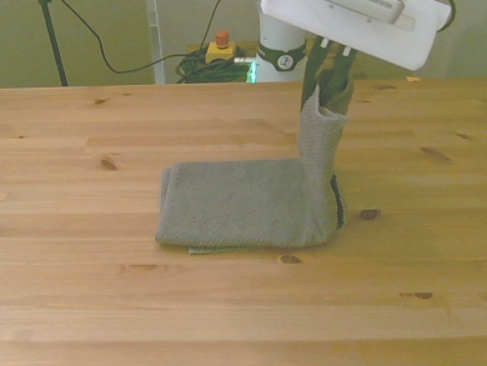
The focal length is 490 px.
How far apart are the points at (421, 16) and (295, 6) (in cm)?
13.9
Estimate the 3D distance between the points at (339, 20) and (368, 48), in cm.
4.7
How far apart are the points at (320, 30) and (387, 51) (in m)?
0.08
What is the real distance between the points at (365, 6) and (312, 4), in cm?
5.9
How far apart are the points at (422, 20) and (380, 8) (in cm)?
4.8
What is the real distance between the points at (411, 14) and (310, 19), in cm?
11.0
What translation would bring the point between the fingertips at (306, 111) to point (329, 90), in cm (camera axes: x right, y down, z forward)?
2.2, -2.5, -2.4
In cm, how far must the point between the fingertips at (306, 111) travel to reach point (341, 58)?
8.1
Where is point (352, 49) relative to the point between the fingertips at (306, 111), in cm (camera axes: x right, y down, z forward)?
4.6, -7.3, -4.4
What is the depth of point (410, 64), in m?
0.56
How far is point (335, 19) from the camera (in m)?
0.56
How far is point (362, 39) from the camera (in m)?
0.56
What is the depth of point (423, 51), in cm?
55.5
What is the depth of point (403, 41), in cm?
55.6
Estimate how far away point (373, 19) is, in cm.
55.6
